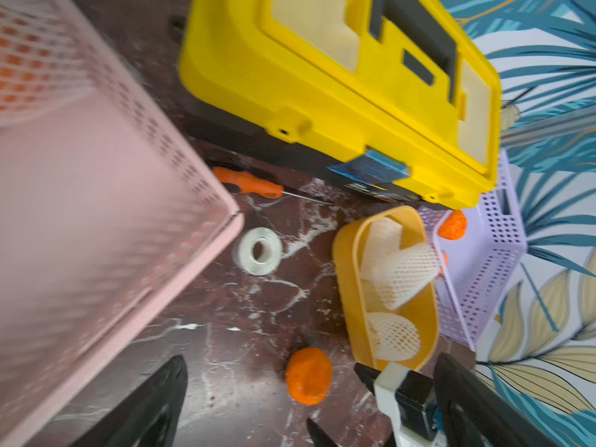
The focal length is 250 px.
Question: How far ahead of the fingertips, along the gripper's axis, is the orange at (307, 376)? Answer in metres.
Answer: 0.141 metres

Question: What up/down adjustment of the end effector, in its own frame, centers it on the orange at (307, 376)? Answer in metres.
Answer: down: 0.220 metres

